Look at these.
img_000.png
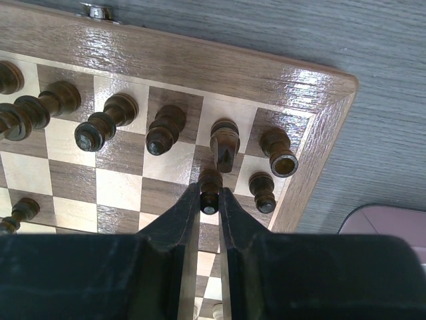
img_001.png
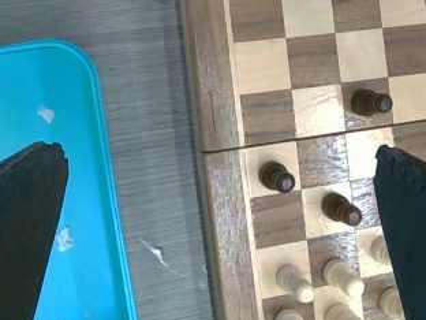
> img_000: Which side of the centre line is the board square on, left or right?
Left.
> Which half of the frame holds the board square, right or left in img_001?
Right.
